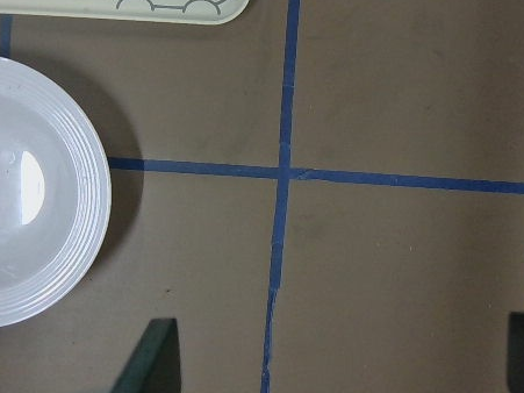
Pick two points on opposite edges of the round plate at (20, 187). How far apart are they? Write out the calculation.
Physical size ≈ 21.5 cm
Opposite edges: (18, 63), (18, 321)
Apparent size = 321 - 63 = 258 px
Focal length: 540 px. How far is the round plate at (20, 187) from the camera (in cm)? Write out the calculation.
Distance = focal length · physical size / apparent size = 540 · 21.5 / 258 = 45.0 cm
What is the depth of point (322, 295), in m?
0.48
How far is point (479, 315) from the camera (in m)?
0.49
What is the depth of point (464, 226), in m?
0.49
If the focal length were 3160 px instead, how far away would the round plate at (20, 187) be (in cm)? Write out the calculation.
Distance = focal length · physical size / apparent size = 3160 · 21.5 / 258 = 263.3 cm
